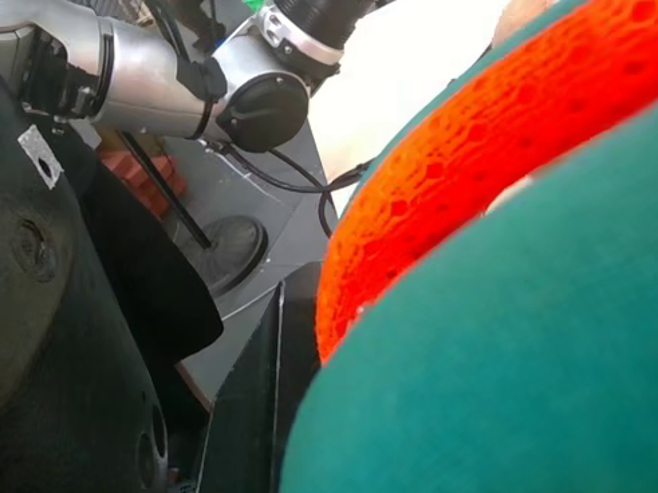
Question: Let me know the depth of the spot at column 523, row 177. In inches, please.
Answer: 2.3 in

Question: Straight-line distance, the spot at column 523, row 177 to the spot at column 32, row 56 in inches?
Answer: 11.3 in

Question: Check whether the distance from the camera to the spot at column 300, row 82 is below 7 in. (yes/no)
Answer: no

Question: Depth estimate for the spot at column 32, row 56, please. In inches, please.
Answer: 10.4 in

Question: What's nearer the camera in this picture, the spot at column 564, row 429 or the spot at column 193, row 131?
Answer: the spot at column 564, row 429

Question: Nearer to camera: the spot at column 278, row 93, or the spot at column 337, row 363?
Answer: the spot at column 337, row 363

